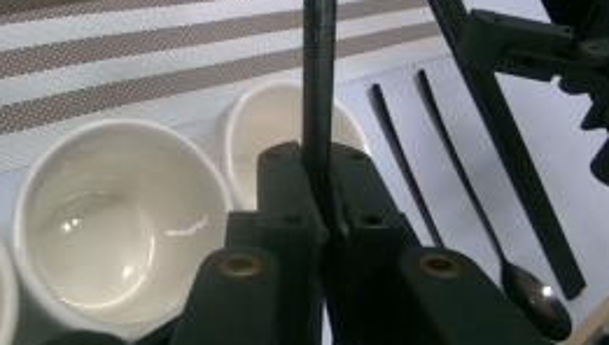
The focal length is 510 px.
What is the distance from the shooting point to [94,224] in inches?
7.49

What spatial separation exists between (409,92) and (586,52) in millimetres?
131

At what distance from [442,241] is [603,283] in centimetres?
16.7

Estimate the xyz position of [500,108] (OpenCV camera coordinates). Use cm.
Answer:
(13.8, -4.6, 37.1)

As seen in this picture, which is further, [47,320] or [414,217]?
[414,217]

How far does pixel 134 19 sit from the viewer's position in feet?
0.749

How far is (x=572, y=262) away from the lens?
37.2cm

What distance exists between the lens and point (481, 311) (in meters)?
0.065

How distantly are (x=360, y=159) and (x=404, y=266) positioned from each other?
1.30 inches

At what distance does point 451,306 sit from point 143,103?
0.611ft

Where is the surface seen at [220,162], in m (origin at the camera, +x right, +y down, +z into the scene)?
(-0.027, -0.003, 0.161)

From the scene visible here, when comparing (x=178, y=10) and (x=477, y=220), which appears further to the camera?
(x=477, y=220)

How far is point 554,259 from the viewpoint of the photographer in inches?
14.25

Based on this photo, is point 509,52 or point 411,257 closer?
point 411,257

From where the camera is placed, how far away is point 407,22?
1.127 feet

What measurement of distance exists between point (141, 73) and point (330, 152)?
15.1 cm

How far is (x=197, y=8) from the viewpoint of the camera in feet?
0.822

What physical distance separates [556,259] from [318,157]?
0.320 m

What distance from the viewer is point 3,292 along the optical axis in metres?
0.117

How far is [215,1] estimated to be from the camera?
0.846 feet

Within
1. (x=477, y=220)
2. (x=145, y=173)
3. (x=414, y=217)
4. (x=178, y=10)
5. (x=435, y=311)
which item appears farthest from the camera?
(x=477, y=220)

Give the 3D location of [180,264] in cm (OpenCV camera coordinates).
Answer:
(-4.7, 3.5, 18.9)

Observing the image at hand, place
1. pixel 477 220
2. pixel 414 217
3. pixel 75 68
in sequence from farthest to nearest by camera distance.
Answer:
pixel 477 220 → pixel 414 217 → pixel 75 68
